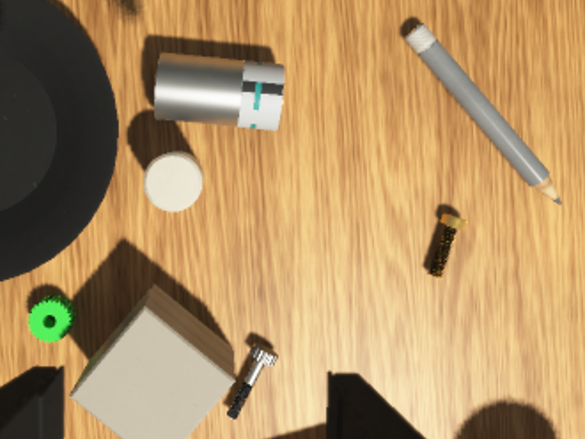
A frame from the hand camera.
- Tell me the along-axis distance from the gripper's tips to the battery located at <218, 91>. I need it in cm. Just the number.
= 19.8
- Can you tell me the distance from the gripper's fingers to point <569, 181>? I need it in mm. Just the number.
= 299
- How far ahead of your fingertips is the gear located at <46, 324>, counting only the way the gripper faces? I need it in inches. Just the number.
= 8.5
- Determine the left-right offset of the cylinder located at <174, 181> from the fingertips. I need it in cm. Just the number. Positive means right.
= -2.2
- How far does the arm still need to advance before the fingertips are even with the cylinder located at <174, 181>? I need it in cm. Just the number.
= 18.5
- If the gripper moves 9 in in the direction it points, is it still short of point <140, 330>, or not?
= Nope
